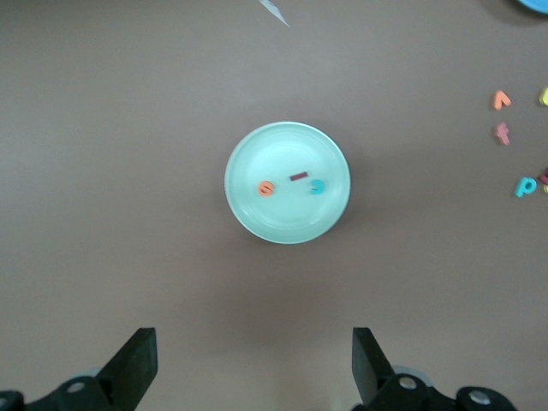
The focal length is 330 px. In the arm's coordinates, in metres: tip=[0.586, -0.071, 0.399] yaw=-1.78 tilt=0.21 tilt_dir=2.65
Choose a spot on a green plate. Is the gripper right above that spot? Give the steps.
Green plate: at (288, 154)
Where the gripper would land: (284, 177)
Offset right in the picture: about 0.007 m
Offset up in the picture: about 0.036 m
Picture right, in the arm's axes = (cos(yaw), sin(yaw)) = (cos(-1.78), sin(-1.78)) = (-0.208, -0.978)
Picture up, in the arm's axes = (-sin(yaw), cos(yaw)) = (0.978, -0.208)
Move = offset right * picture right + offset up * picture up = 0.007 * (-0.208, -0.978) + 0.036 * (0.978, -0.208) = (0.034, -0.014) m
Goal = tip + move = (0.586, -0.071) + (0.034, -0.014) = (0.620, -0.085) m
Length of the move = sqrt(0.034^2 + (-0.014)^2) = 0.037 m
Lined up (within 0.02 m)? 0.037 >= 0.02, so no
